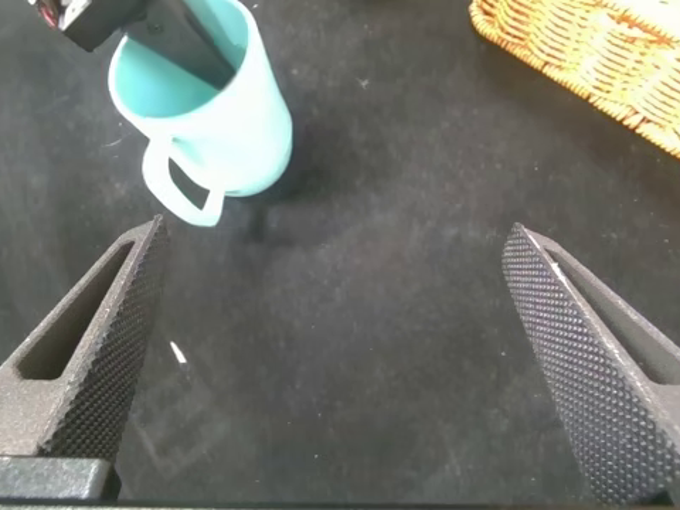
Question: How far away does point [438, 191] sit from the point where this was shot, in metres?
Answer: Somewhere near 0.271 m.

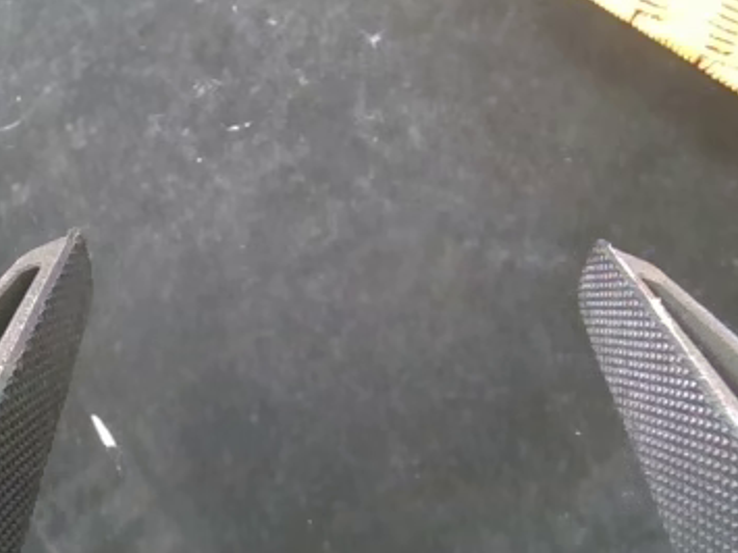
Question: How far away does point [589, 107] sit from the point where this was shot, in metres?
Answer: Somewhere near 0.283 m.

